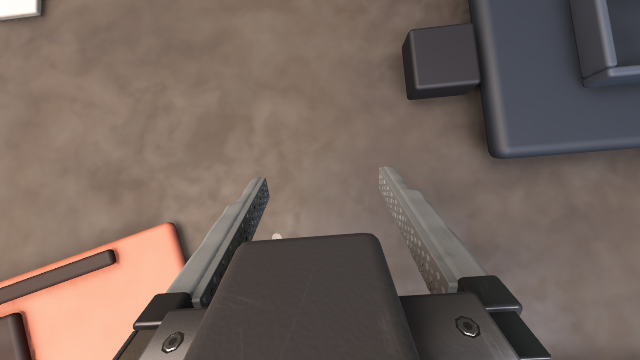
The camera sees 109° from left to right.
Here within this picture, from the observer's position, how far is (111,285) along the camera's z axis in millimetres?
231

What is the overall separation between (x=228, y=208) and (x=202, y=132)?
0.158 meters

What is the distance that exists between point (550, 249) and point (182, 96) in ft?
1.335

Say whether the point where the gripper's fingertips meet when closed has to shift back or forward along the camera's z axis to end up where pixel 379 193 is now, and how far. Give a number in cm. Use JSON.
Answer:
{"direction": "forward", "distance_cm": 6.6}

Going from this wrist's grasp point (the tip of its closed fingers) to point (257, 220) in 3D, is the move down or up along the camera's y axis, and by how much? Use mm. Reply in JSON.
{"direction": "down", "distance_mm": 23}

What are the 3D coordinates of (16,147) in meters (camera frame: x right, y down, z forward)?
(-0.345, -0.037, 0.261)

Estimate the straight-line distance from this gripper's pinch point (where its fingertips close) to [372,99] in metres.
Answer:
0.125

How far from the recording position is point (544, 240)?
222 millimetres

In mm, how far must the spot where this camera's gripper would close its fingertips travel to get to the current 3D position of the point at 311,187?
71

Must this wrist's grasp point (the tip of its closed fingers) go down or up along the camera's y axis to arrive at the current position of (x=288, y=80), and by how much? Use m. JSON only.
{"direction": "up", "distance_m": 0.109}

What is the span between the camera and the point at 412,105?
0.783 ft

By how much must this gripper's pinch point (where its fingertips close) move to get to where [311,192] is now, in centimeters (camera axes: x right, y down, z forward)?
(-1.1, 1.1, 7.0)

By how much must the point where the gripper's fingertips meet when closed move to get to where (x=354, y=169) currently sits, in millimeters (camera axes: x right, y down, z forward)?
(34, -13, 69)

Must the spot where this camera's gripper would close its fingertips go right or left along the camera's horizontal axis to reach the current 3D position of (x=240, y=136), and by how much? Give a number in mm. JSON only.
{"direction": "left", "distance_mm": 87}

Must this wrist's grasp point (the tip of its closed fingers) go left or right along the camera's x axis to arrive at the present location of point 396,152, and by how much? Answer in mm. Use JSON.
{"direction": "right", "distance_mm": 77}

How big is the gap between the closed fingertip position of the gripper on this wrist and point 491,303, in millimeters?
119

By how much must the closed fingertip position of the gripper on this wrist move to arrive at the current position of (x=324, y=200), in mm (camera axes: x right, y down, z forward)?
(3, 19, 68)

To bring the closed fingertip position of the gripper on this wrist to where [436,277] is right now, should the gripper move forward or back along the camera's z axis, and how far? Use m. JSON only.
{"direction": "back", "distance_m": 0.089}

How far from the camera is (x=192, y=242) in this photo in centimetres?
24.2

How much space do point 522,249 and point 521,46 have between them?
18.8cm
